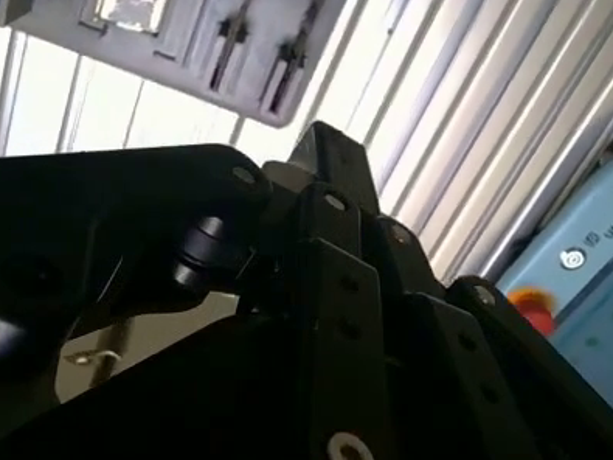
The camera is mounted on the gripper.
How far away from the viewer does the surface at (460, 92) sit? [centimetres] 36.8 cm
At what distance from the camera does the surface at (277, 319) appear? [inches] 3.6 in
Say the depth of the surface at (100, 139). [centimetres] 38.3 cm
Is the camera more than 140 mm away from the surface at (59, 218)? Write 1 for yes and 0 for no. 0
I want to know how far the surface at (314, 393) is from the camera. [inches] 2.7 in
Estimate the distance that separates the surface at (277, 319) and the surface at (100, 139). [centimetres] 32.5 cm
